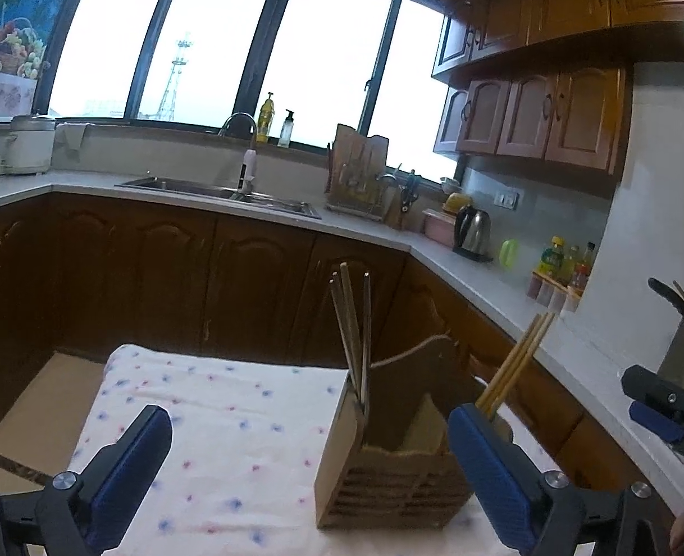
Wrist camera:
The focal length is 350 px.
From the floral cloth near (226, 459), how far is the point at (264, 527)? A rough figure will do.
Roughly 0.09 m

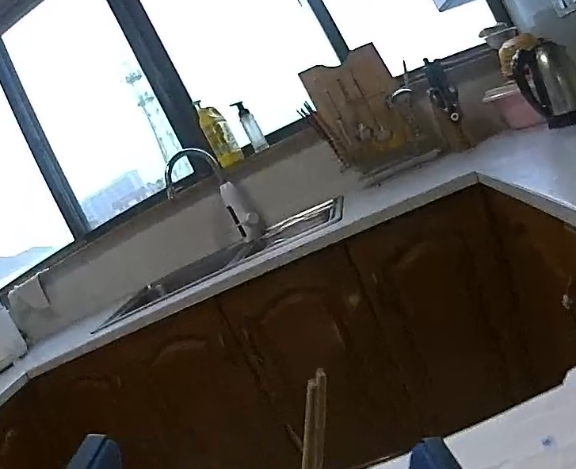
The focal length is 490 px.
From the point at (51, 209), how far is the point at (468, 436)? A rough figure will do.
Roughly 2.04 m

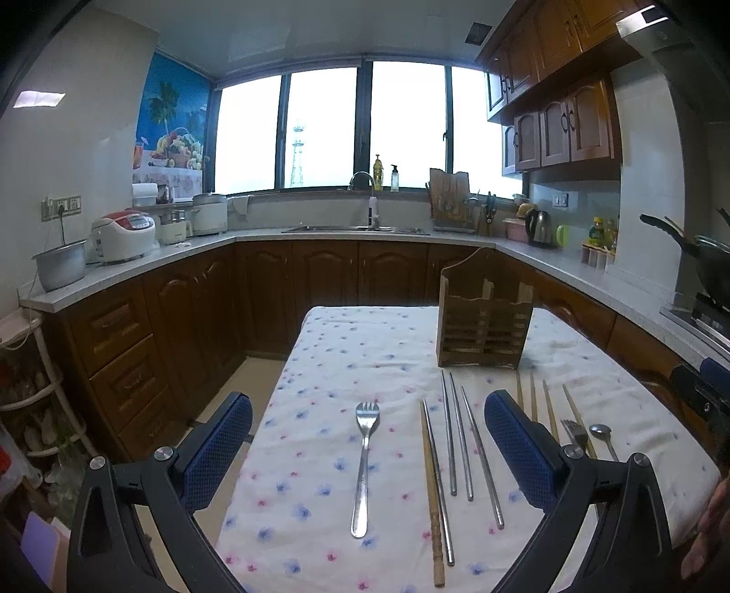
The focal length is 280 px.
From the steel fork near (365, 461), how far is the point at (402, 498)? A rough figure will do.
Roughly 0.06 m

